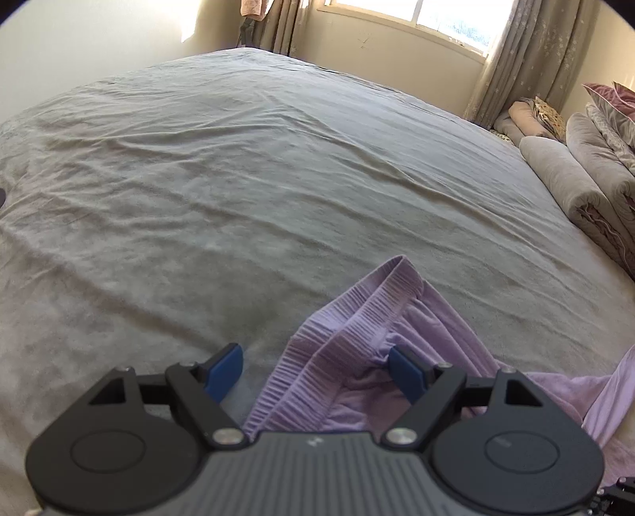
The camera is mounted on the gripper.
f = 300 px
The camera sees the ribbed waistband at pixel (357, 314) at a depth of 6.7 inches.
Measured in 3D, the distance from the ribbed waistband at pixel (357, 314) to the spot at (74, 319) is 6.8 inches.
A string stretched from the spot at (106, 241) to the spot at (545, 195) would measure 37.9 inches.
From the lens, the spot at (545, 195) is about 25.2 inches away.
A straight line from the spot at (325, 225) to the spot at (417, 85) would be 90.5 inches long.
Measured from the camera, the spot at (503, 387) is 2.9 inches away.
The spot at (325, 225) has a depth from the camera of 10.1 inches.
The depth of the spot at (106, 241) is 7.3 inches.
